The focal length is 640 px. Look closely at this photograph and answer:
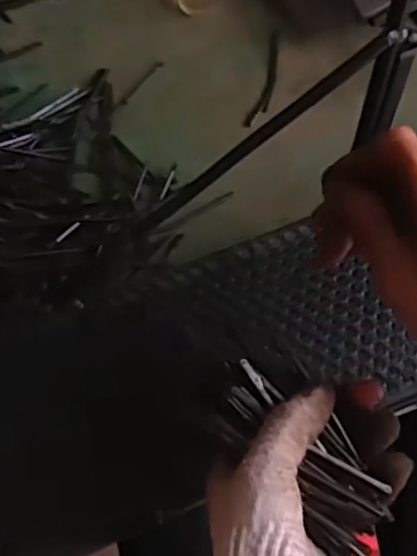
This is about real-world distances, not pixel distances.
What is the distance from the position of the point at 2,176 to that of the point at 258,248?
0.241m

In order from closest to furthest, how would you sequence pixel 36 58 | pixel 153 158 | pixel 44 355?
pixel 44 355, pixel 153 158, pixel 36 58

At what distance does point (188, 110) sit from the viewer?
600 mm

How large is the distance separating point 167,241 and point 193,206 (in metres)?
0.040

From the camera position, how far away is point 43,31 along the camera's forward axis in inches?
25.10

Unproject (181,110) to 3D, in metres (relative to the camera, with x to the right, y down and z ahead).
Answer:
(-0.025, -0.157, 0.600)

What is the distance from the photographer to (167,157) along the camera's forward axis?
570mm

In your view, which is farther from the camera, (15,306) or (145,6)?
(145,6)

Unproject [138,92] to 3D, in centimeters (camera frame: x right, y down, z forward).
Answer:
(-6.6, -17.5, 60.7)

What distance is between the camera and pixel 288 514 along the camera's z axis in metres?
0.291

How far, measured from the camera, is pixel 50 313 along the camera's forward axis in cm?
50.7

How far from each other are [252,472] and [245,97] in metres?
0.402

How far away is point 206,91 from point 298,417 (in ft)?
1.271

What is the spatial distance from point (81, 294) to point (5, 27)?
1.008 ft

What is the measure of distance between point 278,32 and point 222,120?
119 mm

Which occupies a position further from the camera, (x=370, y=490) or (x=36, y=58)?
(x=36, y=58)

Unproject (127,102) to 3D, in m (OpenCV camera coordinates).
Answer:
(-0.076, -0.164, 0.600)

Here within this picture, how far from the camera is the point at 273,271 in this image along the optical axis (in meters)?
0.435

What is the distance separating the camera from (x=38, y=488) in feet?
1.568

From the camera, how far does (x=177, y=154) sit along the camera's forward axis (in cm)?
57.2

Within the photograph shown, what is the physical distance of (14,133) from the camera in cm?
56.6

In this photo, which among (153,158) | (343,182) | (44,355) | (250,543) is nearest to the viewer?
(250,543)
